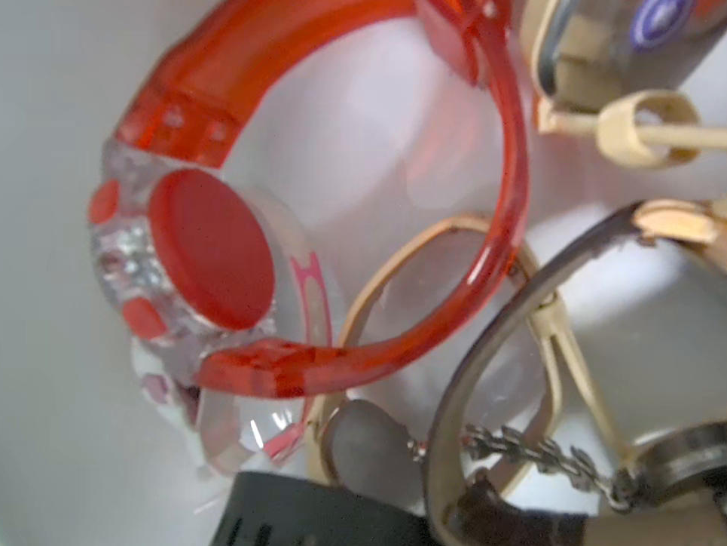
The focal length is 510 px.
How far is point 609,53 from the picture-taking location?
0.218 ft

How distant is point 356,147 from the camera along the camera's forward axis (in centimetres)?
10.6

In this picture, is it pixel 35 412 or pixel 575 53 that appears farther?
pixel 35 412

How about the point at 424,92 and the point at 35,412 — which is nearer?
the point at 424,92

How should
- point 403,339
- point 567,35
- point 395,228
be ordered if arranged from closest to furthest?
1. point 567,35
2. point 403,339
3. point 395,228

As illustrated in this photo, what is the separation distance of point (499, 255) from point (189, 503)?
0.11m

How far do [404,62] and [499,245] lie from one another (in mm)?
37

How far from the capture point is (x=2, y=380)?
11.3 cm

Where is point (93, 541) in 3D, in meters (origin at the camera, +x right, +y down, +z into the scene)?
(-0.063, 0.060, 0.126)

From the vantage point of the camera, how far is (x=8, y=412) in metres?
0.11

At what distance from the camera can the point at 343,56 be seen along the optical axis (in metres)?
0.10

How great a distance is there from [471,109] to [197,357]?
6.4 cm

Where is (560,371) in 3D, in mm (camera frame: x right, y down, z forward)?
(42, 20, 102)

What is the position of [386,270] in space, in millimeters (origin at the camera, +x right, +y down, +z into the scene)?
(6, 0, 111)

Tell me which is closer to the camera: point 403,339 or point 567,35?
point 567,35

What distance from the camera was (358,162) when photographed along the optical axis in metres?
0.11

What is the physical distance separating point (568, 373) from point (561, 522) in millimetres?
34

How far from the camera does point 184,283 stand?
88 millimetres

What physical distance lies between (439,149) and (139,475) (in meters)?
0.11

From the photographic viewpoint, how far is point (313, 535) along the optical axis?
79 millimetres

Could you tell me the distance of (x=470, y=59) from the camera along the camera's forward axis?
0.08 meters

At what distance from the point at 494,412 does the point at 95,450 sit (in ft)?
0.31

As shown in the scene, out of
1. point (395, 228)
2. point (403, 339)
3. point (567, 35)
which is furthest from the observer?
point (395, 228)
